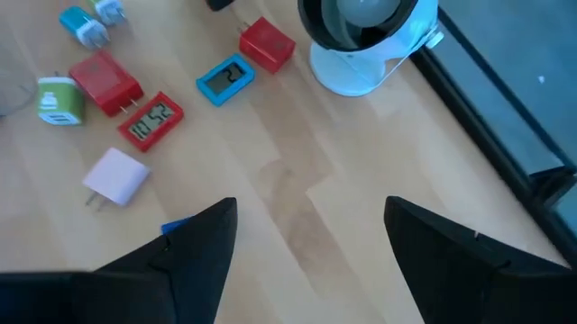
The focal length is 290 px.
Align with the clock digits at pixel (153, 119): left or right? Left.
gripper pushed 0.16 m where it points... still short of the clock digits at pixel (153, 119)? Yes.
